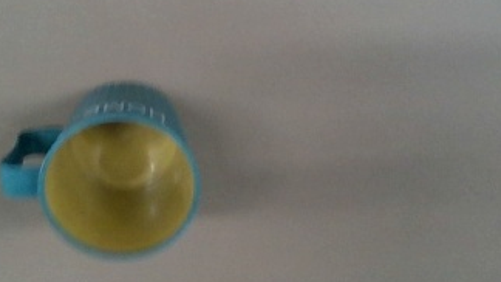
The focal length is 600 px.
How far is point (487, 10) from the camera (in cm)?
41.2
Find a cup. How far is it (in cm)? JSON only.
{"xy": [116, 183], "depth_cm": 41.1}
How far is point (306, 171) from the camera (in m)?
0.43
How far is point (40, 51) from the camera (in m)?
0.38
